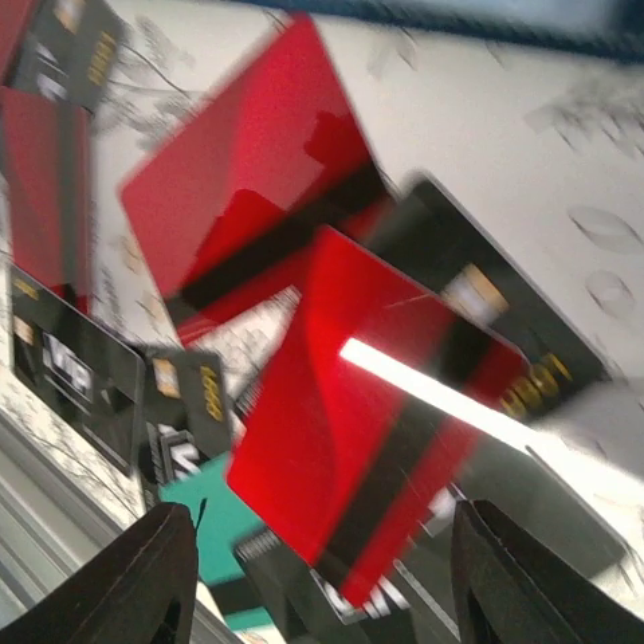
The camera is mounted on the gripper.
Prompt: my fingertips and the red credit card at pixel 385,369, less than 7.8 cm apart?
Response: Yep.

